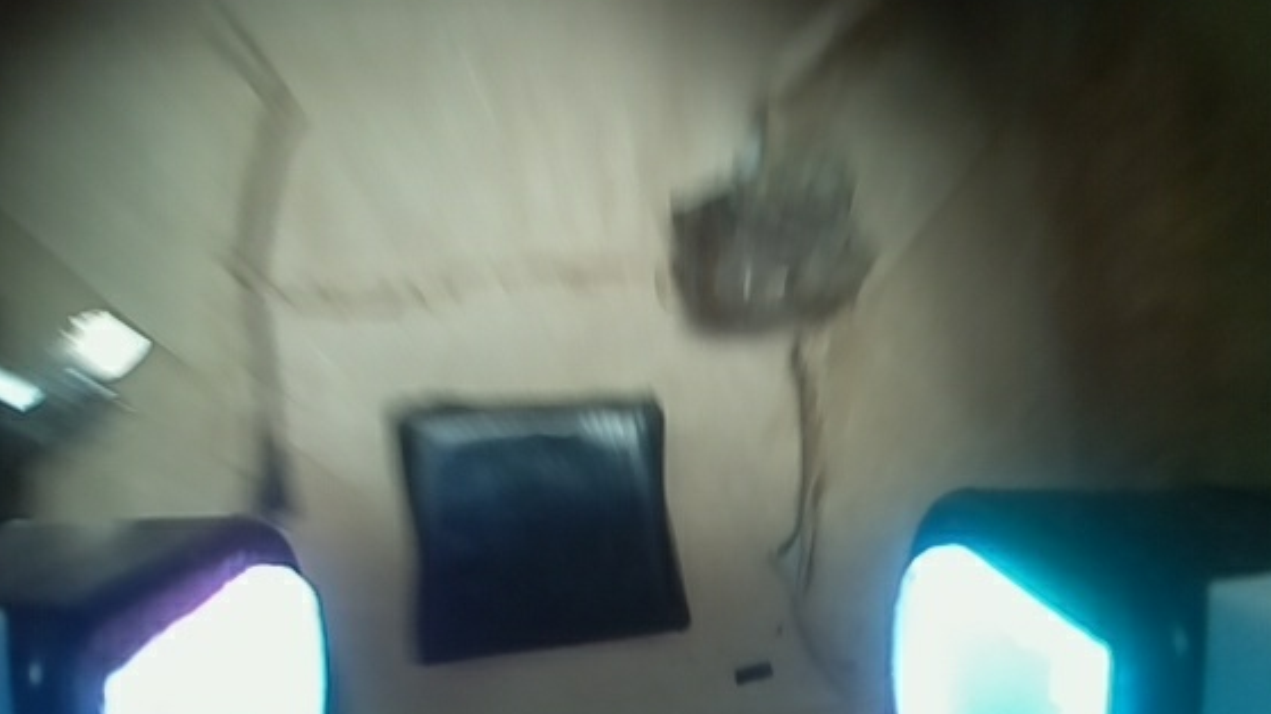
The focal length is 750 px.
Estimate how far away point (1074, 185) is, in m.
0.145
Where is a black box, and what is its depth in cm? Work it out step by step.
Pixel: (537, 526)
Endpoints: (414, 535), (667, 510)
Size in pixels = √((667 − 414)² + (535 − 510)²) = 254 px
Actual size ≈ 4.8 cm
Depth = focal length × actual size ÷ size in pixels = 750 × 4.8 ÷ 254 = 14.2 cm
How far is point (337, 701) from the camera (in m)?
0.140
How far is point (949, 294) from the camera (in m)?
0.150
